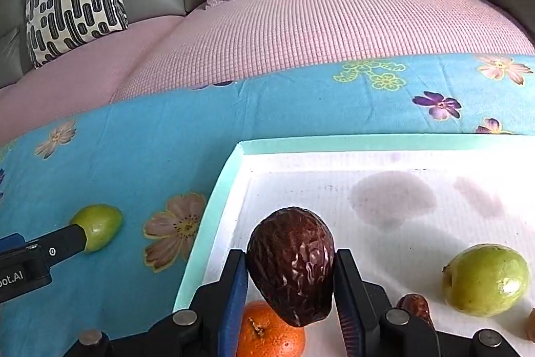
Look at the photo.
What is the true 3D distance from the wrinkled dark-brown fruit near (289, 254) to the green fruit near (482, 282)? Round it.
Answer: 10 centimetres
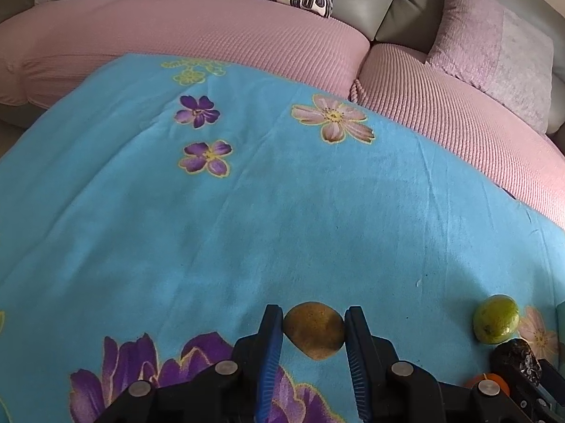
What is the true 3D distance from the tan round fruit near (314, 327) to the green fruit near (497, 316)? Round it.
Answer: 15 centimetres
